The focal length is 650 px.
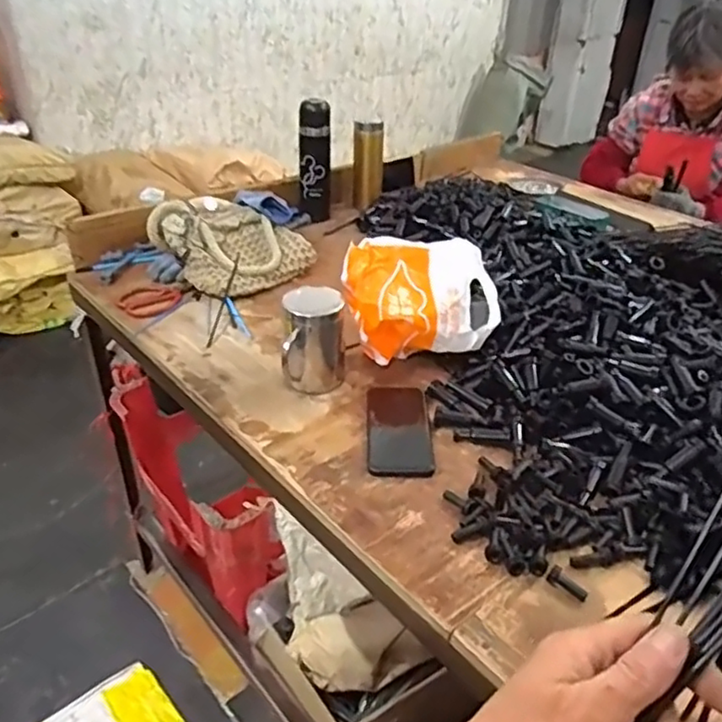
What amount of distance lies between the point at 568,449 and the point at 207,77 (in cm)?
237.7

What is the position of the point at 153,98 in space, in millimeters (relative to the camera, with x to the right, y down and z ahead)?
(-797, -1011, 2484)

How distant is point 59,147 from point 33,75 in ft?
0.823

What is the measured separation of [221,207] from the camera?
1144 millimetres

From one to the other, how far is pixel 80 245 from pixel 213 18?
71.12 inches

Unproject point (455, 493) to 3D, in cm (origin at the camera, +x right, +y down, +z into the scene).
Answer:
(10.0, 14.0, 68.7)

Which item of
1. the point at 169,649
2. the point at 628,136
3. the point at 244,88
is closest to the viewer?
the point at 169,649

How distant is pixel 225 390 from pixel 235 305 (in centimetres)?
20.4

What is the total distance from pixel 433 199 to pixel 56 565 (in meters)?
1.174

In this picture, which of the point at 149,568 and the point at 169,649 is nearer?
the point at 169,649

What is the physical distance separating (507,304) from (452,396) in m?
0.209

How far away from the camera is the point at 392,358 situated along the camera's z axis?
2.926 ft

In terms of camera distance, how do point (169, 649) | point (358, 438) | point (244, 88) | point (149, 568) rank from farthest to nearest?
point (244, 88) → point (149, 568) → point (169, 649) → point (358, 438)

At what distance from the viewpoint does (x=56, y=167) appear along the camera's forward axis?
2070 mm

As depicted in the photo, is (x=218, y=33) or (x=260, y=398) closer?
(x=260, y=398)

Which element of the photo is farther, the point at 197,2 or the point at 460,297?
the point at 197,2

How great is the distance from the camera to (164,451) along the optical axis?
4.170 ft

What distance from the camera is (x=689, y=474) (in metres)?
0.683

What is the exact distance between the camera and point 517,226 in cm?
113.1

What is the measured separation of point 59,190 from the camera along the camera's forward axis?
2.140 meters

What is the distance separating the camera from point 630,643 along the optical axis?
29.7cm

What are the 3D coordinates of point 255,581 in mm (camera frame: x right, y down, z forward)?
(-191, 401, 1173)

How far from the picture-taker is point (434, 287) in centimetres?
82.8
